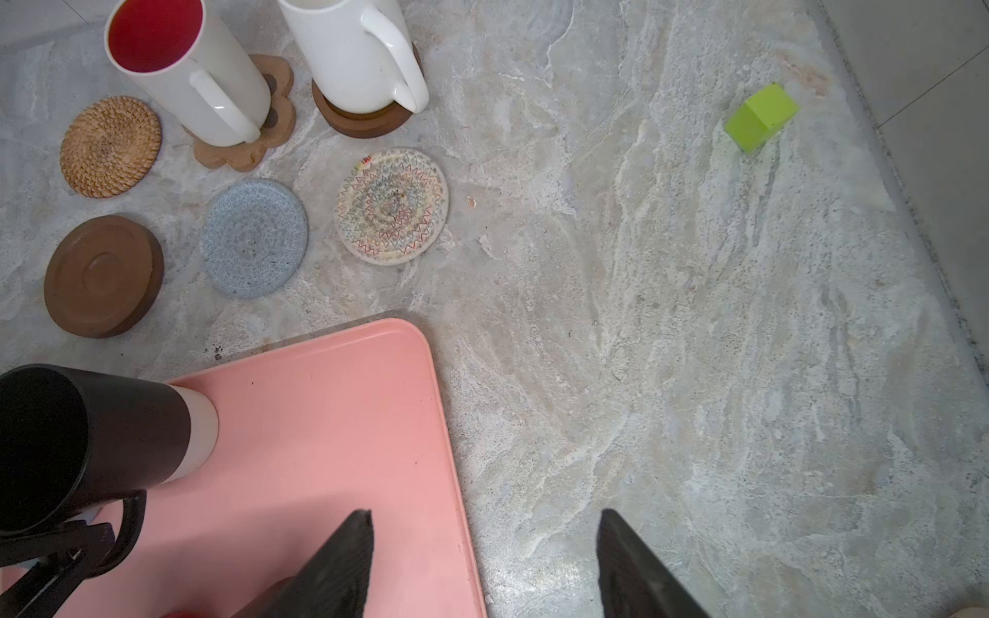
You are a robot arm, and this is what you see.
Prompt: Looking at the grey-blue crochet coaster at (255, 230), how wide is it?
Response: about 10.5 centimeters

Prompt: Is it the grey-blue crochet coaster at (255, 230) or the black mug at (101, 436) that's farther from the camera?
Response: the grey-blue crochet coaster

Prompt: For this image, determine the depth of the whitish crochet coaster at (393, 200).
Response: about 31.6 centimeters

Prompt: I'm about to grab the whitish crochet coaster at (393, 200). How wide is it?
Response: about 10.3 centimeters

